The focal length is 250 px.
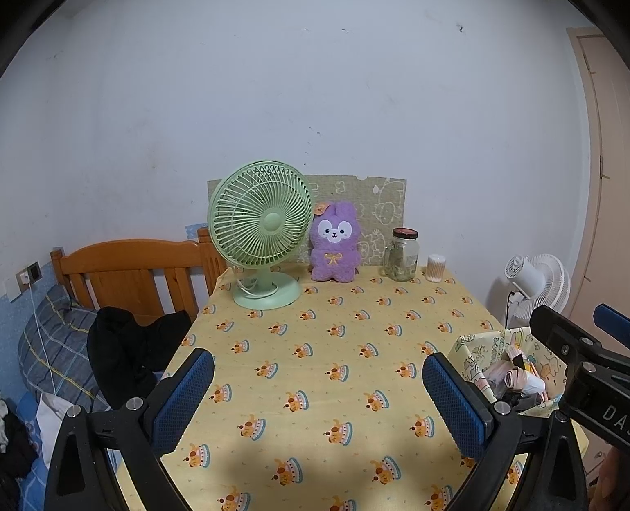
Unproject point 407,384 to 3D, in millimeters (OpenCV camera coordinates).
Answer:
(145, 200, 339)

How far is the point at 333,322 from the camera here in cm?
50.8

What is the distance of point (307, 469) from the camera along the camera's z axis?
0.215 m

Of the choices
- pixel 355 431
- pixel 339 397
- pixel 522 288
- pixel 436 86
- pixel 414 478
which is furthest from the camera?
pixel 522 288

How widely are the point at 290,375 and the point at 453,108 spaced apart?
856 mm

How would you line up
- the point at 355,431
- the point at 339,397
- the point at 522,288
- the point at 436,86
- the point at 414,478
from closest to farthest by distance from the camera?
the point at 414,478
the point at 355,431
the point at 339,397
the point at 436,86
the point at 522,288

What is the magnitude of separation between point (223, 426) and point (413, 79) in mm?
935

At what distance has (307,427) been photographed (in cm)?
27.5

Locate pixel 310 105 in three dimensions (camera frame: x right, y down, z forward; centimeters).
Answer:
(-1.3, -42.6, 62.3)

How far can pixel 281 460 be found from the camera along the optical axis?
22.6 cm

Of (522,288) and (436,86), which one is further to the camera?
(522,288)

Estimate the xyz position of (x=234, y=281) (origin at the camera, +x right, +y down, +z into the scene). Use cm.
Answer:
(-22.4, 7.0, 67.7)

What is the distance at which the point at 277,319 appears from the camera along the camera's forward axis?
1.708ft

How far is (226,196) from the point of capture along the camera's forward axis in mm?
413

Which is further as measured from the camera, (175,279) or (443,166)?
(175,279)

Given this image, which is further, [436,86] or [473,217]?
[473,217]

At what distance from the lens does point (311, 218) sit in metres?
0.533

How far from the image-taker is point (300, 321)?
1.683ft

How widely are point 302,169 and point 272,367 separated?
528mm

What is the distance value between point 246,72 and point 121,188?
1.831 feet

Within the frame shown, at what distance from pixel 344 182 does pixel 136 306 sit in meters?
0.875

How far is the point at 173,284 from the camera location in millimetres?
768

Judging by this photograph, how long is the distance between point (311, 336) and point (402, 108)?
2.203 feet
